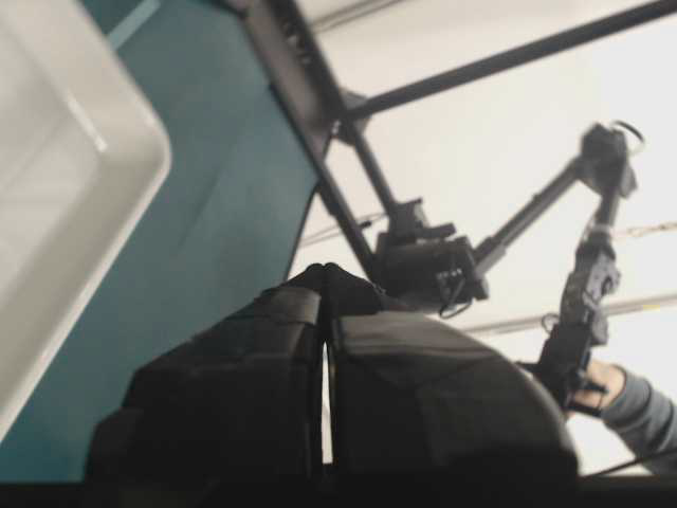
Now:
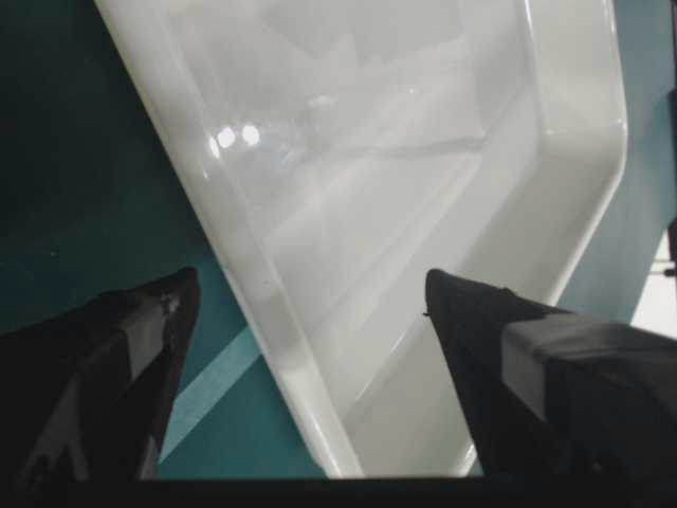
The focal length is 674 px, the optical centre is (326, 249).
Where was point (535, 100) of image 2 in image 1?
[79, 124]
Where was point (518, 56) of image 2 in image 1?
[43, 96]
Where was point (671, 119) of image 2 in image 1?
[278, 104]
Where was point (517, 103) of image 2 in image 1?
[55, 131]
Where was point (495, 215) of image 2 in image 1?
[54, 221]
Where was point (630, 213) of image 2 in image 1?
[250, 187]
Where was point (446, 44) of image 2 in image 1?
out of view
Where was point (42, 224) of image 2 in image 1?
out of view
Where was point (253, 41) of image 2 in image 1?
out of view
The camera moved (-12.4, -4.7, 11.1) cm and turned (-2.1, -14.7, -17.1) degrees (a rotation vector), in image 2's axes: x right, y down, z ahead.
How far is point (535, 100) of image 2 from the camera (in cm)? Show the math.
Same point in image 1: (79, 124)
Lens distortion: small
Corrected for the turn = (79, 124) rotated by (2.1, 14.7, 17.1) degrees = (307, 66)
Disparity in x = 307 - 535 = -228 px
Pixels from centre = 307 - 326 = -19 px
Depth = (focal length * move right - pixels from centre * move ahead) / disparity = (674 * (-12.4) - (-19) * 11.1) / (-228) = (-8357.6 - (-210.9)) / (-228) = -8146.7 / (-228) = 35.7 cm
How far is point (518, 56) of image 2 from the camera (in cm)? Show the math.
Same point in image 1: (43, 96)
Lens distortion: small
Corrected for the turn = (43, 96) rotated by (2.1, 14.7, 17.1) degrees = (283, 32)
Disparity in x = 283 - 518 = -235 px
Pixels from centre = 283 - 326 = -43 px
Depth = (focal length * move right - pixels from centre * move ahead) / disparity = (674 * (-12.4) - (-43) * 11.1) / (-235) = (-8357.6 - (-477.3)) / (-235) = -7880.3 / (-235) = 33.5 cm
